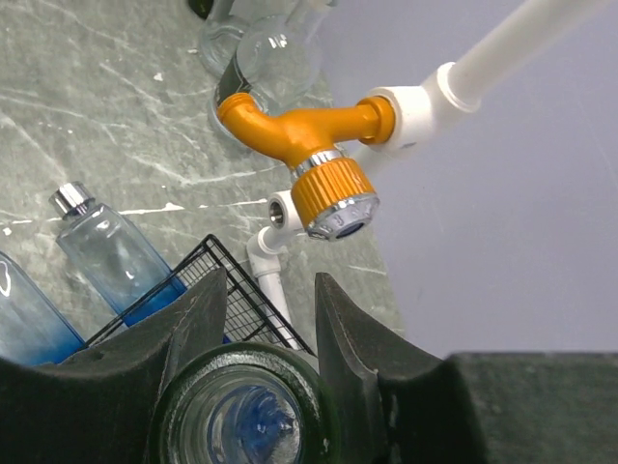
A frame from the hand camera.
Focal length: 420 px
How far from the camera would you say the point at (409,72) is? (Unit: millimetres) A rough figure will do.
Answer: 549 millimeters
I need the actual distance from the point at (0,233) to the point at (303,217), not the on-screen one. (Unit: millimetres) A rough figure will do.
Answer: 345 millimeters
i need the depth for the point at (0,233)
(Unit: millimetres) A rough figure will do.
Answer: 382 millimeters
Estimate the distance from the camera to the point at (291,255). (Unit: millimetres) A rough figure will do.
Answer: 538 millimeters
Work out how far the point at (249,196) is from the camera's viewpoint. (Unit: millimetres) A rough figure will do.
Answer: 536 millimeters
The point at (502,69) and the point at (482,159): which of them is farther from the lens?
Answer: the point at (482,159)
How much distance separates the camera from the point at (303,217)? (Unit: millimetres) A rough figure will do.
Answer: 201 millimeters
